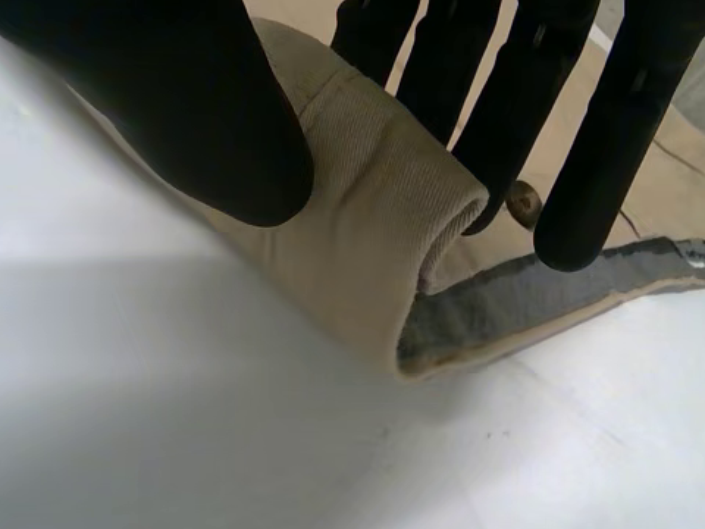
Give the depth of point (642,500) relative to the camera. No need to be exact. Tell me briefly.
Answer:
From the lens, point (642,500) is about 0.20 meters away.
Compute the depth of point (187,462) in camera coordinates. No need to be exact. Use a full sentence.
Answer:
As far as I can tell, point (187,462) is 0.14 meters from the camera.
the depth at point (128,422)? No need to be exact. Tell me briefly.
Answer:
The depth of point (128,422) is 0.14 meters.
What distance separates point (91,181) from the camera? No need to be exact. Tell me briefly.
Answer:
Point (91,181) lies at roughly 0.17 meters from the camera.
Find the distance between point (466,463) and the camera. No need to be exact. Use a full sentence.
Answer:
Seen from the camera, point (466,463) lies at a depth of 0.18 meters.
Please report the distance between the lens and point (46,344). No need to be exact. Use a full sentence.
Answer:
Seen from the camera, point (46,344) lies at a depth of 0.15 meters.
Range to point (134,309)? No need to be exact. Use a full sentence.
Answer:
Relative to the camera, point (134,309) sits at a depth of 0.16 meters.
